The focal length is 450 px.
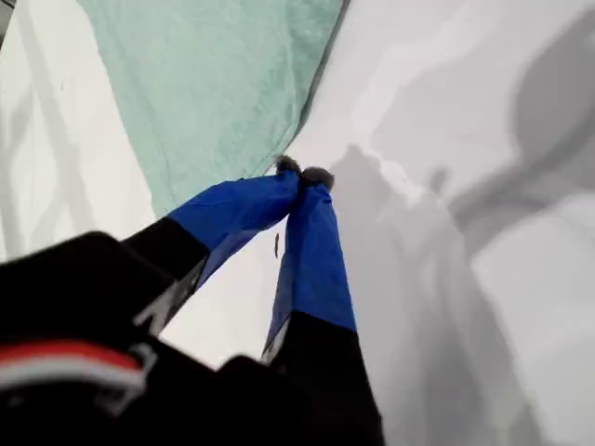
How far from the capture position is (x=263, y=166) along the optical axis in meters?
0.257

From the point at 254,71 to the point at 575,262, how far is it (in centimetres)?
18.6

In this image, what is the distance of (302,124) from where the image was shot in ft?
0.790

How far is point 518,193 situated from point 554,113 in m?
0.031

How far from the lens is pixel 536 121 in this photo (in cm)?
16.9

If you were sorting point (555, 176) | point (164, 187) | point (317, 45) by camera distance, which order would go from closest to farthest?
point (555, 176)
point (317, 45)
point (164, 187)

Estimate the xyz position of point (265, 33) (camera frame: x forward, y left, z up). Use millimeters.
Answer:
(252, 16, 104)

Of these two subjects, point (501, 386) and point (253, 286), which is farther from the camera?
point (253, 286)

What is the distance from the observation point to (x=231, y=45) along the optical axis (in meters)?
0.272

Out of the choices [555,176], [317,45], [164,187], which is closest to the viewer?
[555,176]

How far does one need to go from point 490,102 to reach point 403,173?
0.044 meters

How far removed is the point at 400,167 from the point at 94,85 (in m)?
0.334

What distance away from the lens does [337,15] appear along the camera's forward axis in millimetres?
224

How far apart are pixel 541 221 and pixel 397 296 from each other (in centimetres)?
6.6

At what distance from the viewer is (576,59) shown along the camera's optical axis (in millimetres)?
161

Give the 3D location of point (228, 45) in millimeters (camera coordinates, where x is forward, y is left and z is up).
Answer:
(275, 40, 107)

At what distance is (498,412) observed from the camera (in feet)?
0.578

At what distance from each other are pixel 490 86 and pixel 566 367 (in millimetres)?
107

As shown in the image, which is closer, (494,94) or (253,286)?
(494,94)

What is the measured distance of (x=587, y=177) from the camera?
0.158m

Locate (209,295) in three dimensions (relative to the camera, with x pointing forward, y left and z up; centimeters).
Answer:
(28.9, 5.4, -4.6)

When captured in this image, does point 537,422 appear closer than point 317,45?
Yes

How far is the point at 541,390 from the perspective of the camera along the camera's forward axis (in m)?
0.167
